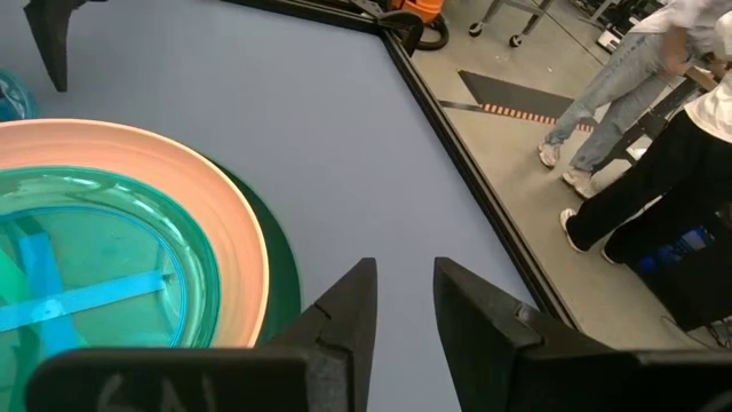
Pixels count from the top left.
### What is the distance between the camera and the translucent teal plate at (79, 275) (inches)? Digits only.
7.6

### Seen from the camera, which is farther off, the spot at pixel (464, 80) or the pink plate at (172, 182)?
spot at pixel (464, 80)

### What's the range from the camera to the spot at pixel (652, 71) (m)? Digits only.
1.739

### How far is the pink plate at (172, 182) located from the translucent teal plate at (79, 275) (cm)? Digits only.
6.9

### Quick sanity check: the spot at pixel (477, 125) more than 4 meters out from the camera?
no

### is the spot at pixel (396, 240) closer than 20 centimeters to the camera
no

